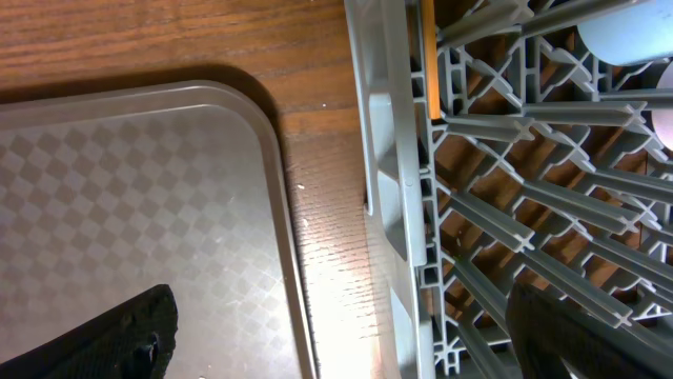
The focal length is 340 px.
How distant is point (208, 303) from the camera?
260 millimetres

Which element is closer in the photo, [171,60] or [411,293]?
[411,293]

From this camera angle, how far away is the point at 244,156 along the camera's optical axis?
0.236 meters

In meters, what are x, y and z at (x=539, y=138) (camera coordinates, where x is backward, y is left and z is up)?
(-0.241, -0.147, 0.035)

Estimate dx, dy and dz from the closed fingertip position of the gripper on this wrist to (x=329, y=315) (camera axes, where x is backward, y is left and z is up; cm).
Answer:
(-17.7, 0.3, -6.7)

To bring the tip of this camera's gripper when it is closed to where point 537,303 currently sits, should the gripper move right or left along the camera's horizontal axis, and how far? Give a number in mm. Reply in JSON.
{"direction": "right", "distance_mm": 50}

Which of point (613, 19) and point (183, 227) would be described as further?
point (183, 227)

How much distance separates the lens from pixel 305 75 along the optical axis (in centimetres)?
22.8

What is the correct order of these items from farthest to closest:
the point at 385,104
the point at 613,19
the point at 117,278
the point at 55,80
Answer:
the point at 117,278 → the point at 55,80 → the point at 613,19 → the point at 385,104

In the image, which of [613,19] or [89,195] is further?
[89,195]

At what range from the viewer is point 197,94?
8.70 inches

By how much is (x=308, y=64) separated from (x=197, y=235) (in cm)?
14.4

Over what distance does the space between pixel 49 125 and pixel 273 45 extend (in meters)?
0.157

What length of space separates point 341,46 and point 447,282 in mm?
184

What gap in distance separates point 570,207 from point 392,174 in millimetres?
124

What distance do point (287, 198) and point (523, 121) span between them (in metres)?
0.157

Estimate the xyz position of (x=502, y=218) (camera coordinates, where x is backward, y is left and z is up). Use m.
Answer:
(-0.180, -0.089, -0.016)

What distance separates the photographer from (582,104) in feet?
0.575

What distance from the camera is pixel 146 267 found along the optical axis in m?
0.250

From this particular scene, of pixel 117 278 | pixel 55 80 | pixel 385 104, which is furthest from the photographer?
pixel 117 278

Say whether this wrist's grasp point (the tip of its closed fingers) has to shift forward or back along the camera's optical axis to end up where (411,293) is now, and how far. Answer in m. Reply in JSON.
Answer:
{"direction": "forward", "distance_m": 0.064}

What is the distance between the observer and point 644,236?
10.22 inches

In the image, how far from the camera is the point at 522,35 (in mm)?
212

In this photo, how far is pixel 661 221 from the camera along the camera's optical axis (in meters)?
0.252

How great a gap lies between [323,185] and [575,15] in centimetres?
17.3

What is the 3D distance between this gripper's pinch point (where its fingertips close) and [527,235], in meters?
0.114

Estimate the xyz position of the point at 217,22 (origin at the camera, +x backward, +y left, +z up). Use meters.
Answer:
(-0.217, 0.074, 0.106)
